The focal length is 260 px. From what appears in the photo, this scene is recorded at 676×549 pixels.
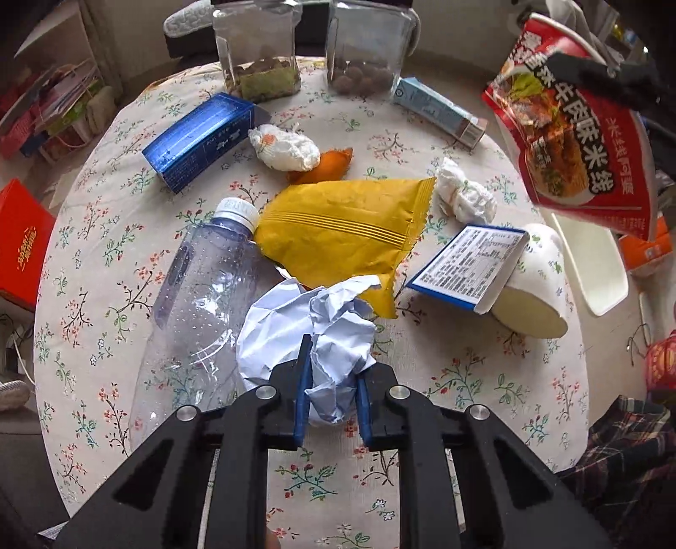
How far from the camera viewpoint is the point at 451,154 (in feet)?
0.814

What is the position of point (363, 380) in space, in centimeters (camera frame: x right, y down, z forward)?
(1.1, 3.6, 8.9)

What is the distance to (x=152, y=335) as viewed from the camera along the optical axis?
0.518 feet

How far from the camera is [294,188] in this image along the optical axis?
0.584 feet

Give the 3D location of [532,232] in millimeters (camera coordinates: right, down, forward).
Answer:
(169, -40, 171)

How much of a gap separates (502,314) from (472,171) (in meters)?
0.165

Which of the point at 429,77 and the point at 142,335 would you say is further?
the point at 429,77

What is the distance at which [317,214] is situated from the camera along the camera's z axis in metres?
0.151

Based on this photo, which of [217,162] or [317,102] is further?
[317,102]

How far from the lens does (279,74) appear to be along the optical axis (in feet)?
0.762

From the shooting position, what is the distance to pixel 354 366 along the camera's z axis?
0.091 meters

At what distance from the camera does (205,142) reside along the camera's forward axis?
183mm

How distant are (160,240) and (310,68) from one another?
32.7cm

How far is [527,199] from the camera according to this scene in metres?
0.241

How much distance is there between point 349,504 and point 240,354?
0.433 feet

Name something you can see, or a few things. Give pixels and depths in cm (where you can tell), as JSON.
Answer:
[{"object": "blue-white box", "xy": [469, 266], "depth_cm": 15.8}, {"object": "crumpled pale-blue paper ball", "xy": [280, 325], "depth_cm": 11.8}, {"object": "clear plastic bottle", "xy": [203, 296]}, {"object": "yellow snack bag", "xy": [342, 228], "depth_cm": 14.3}, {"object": "dark blue box", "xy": [199, 139], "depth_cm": 17.7}, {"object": "floral table", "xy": [486, 380], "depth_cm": 16.6}]

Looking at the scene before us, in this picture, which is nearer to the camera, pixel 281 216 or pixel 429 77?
pixel 281 216

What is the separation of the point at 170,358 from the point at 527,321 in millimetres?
270
